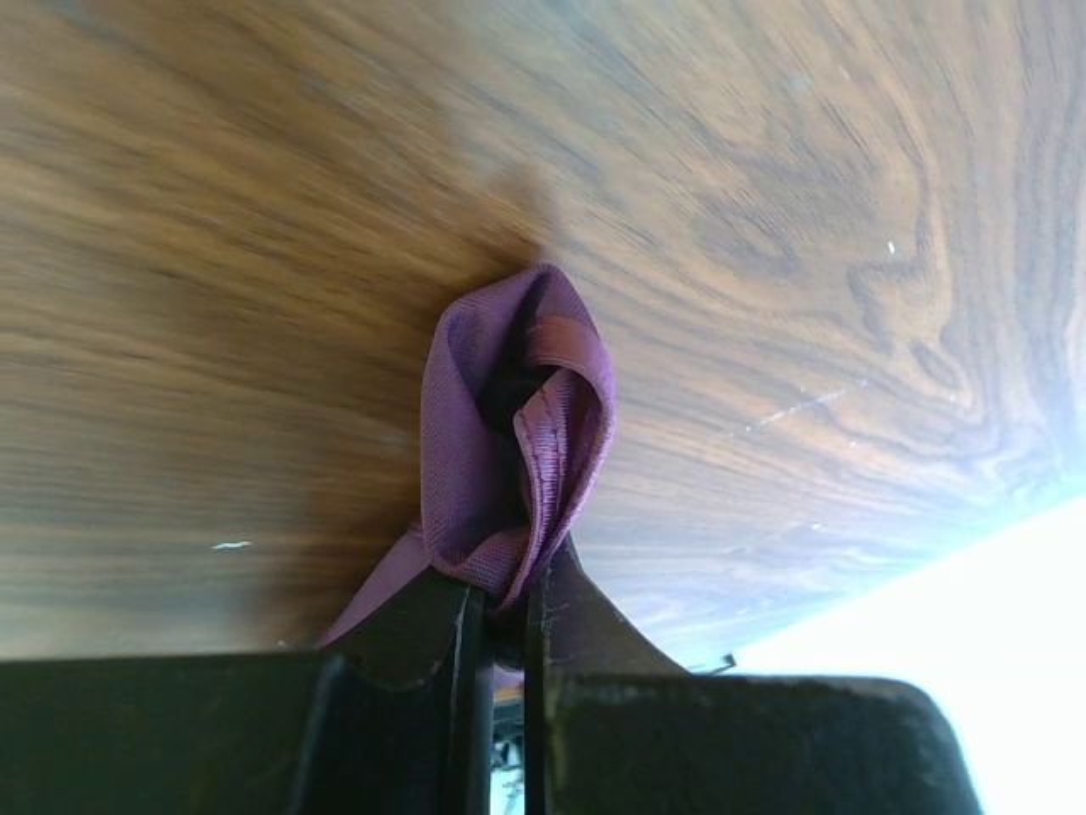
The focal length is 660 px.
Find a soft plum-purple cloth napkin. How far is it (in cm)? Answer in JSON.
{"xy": [518, 381], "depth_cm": 11.6}
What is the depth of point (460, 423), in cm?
10.9
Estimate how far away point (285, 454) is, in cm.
13.6
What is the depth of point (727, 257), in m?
0.127
